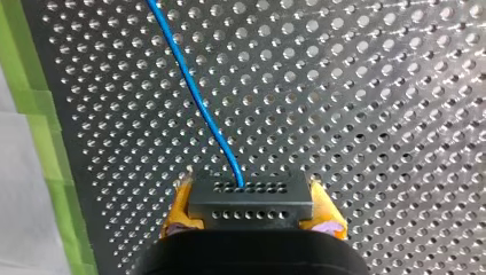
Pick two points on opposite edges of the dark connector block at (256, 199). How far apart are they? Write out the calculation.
Actual span ≈ 4.1 cm
Endpoints: (188, 199), (311, 200)
Span in pixels = √((311 − 188)² + (200 − 199)²) = 123 px
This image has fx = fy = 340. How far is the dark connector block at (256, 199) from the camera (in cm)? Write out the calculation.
Depth = focal length × actual span / span in pixels = 340 × 4.1 / 123 = 11.3 cm
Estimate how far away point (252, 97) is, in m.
0.320
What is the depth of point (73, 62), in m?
0.345
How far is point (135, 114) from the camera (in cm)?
35.3
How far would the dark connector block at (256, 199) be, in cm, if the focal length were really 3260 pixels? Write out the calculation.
Depth = focal length × actual span / span in pixels = 3260 × 4.1 / 123 = 108.7 cm
